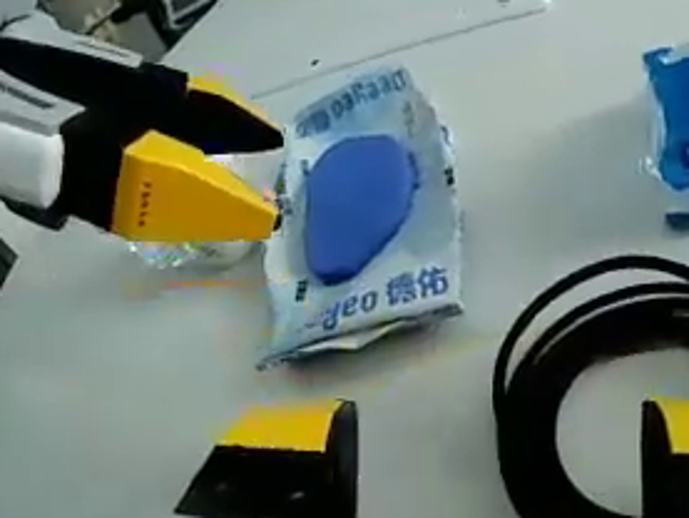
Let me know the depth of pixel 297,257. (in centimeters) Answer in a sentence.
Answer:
Relative to the camera, pixel 297,257 sits at a depth of 32.8cm.
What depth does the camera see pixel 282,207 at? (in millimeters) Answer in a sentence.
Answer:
The camera sees pixel 282,207 at a depth of 361mm.
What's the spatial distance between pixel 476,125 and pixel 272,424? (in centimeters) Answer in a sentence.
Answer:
From pixel 476,125 to pixel 272,424 it is 28.0cm.
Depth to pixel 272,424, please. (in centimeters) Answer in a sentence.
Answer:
The camera is separated from pixel 272,424 by 9.9cm.
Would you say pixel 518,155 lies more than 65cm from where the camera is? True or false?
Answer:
False
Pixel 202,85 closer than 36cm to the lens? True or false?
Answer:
True
